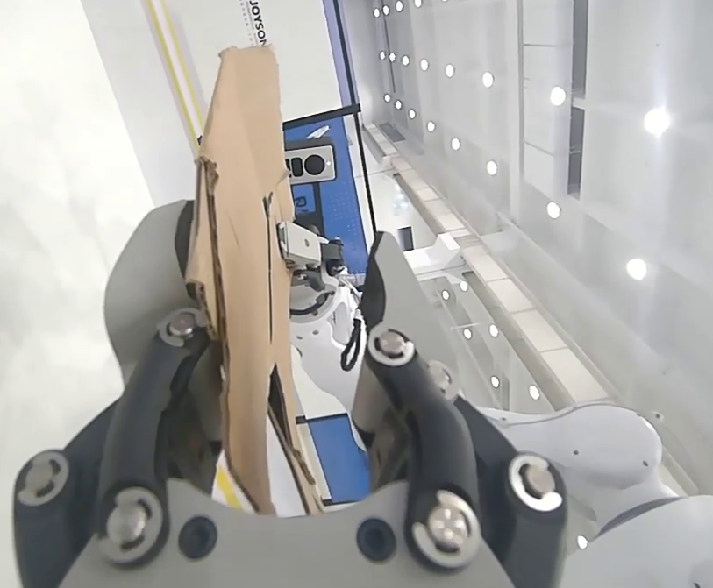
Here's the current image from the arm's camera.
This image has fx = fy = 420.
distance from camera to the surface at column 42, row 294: 0.3 m.
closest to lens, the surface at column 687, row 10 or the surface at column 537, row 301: The surface at column 687, row 10.
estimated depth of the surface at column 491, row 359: 6.5 m.
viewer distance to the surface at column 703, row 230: 4.0 m.
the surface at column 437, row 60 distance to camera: 6.9 m.
